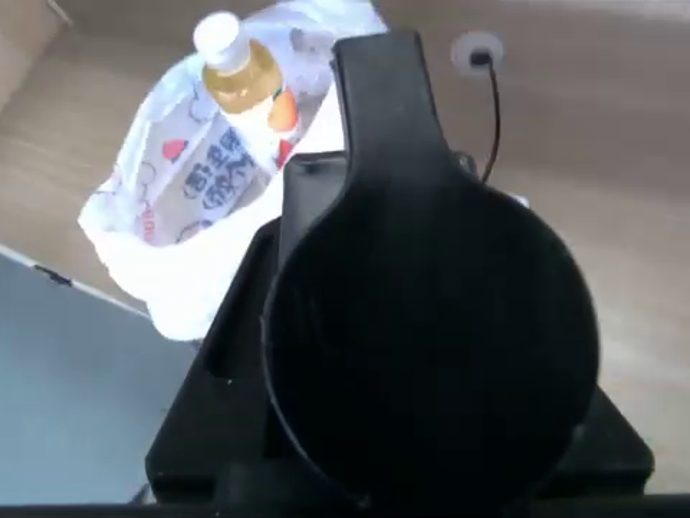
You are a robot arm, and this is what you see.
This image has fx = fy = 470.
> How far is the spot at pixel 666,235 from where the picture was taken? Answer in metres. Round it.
0.41 m.
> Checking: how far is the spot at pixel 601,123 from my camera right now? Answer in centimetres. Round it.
46 cm.
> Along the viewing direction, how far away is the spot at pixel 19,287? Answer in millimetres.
1360 mm.
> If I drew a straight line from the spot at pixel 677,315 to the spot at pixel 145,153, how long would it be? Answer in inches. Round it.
20 in.
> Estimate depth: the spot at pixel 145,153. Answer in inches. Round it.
19 in.
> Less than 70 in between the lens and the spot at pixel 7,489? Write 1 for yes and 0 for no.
1
